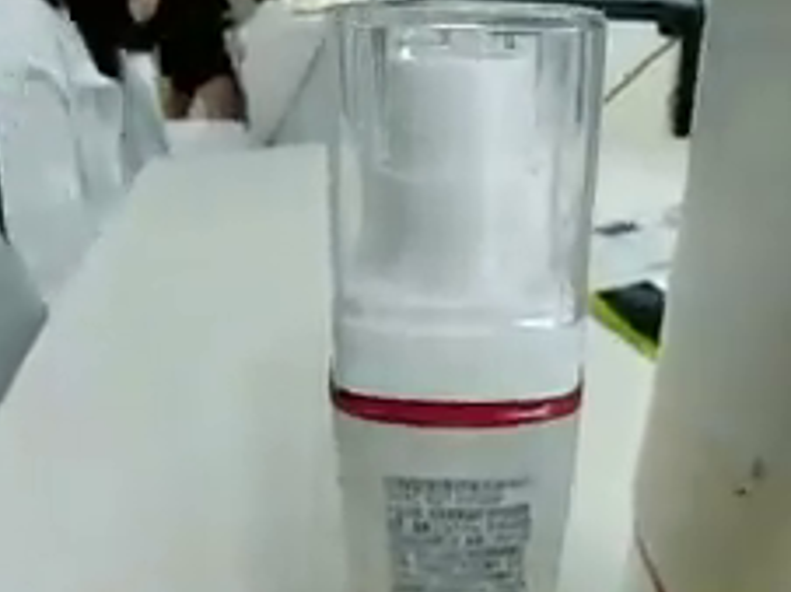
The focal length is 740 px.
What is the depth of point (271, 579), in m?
0.160
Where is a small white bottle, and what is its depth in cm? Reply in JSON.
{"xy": [470, 106], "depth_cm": 6.3}
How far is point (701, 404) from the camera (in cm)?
10.2
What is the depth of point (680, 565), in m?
0.108
